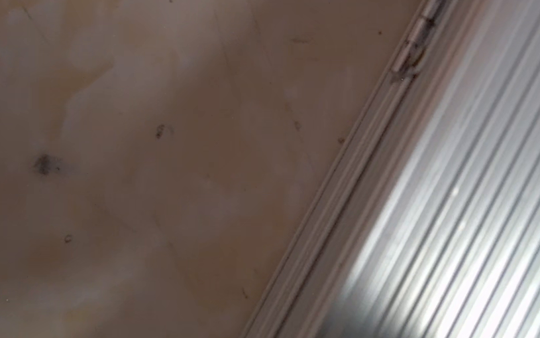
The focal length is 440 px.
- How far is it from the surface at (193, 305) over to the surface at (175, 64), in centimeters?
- My estimate is 7.2 cm.
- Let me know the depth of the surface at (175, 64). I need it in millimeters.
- It's roughly 144 mm from the lens.
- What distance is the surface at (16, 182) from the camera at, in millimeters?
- 144 mm, roughly.
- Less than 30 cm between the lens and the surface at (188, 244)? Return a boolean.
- True
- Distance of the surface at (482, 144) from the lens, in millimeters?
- Roughly 86 mm from the viewpoint.
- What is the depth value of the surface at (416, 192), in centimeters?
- The surface at (416, 192) sits about 8.6 cm away.
